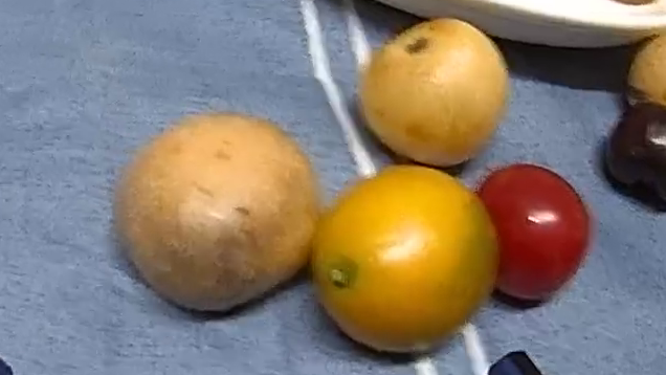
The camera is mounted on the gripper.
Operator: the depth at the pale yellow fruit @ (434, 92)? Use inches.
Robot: 5.9 inches
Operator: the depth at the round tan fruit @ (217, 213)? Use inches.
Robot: 4.9 inches
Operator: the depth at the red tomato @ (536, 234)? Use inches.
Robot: 5.2 inches
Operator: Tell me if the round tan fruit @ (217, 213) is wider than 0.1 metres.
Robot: no
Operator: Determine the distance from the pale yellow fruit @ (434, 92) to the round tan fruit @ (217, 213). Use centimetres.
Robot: 6.2 centimetres
